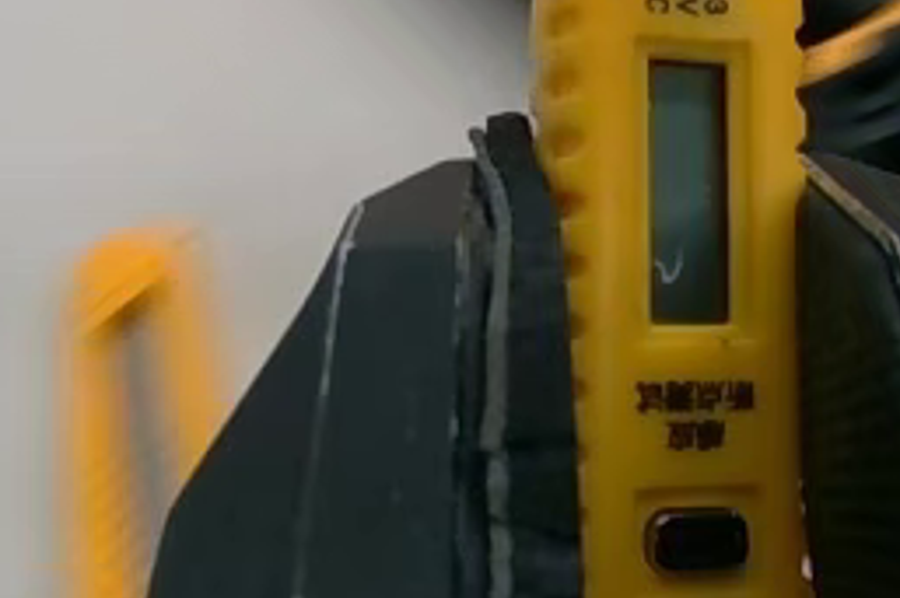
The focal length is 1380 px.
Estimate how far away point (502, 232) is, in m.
0.079
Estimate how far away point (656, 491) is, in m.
0.081
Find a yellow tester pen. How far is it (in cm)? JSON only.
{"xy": [667, 12], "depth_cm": 8.8}
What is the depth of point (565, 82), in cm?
8.7
